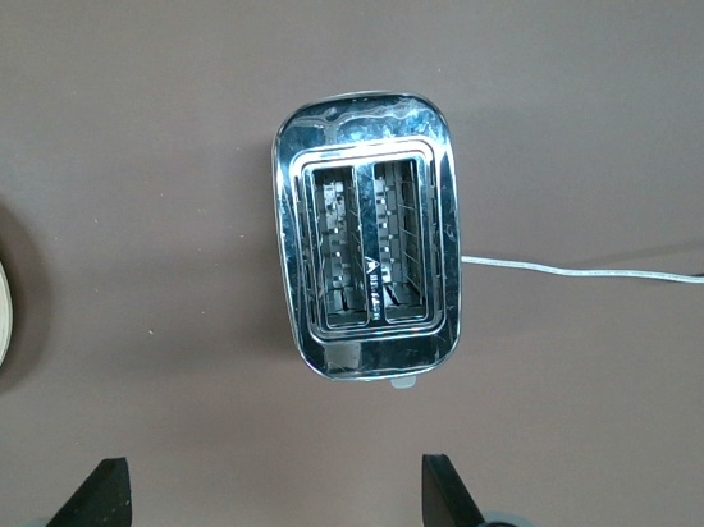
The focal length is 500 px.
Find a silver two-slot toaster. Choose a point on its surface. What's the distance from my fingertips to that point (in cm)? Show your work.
Where the fingertips would meet: at (276, 464), depth ≈ 16.4 cm
Silver two-slot toaster: at (361, 160), depth ≈ 40.9 cm
Ahead = object depth - fingertip depth = 40.9 - 16.4 = 24.5 cm
Right of the fingertips ≈ 5.4 cm
Down from the fingertips ≈ -16.2 cm
Straight-line distance = √(ahead² + right² + down²) = √(24.5² + 5.4² + (-16.2)²) = 29.9 cm
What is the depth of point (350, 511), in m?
0.680
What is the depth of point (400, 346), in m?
0.441
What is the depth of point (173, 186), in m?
0.597
